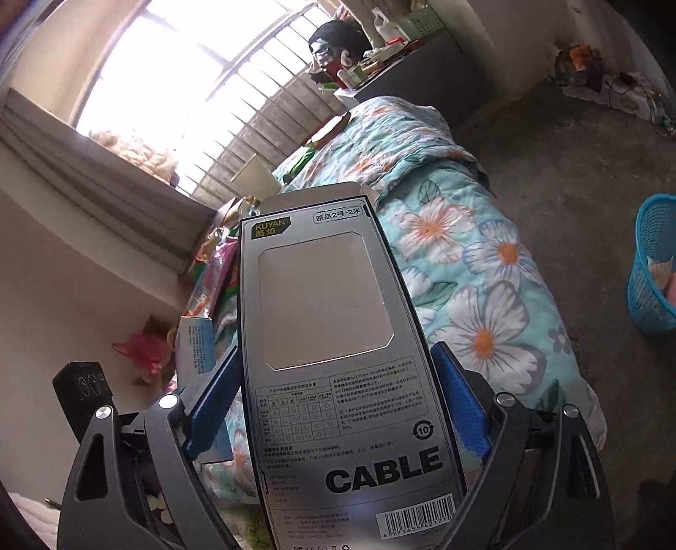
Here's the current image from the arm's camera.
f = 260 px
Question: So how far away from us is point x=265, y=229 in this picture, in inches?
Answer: 5.3 inches

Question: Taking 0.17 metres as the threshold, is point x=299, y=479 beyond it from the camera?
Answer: no

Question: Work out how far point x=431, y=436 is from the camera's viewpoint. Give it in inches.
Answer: 3.0 inches

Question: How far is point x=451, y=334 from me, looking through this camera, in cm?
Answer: 14.6 centimetres

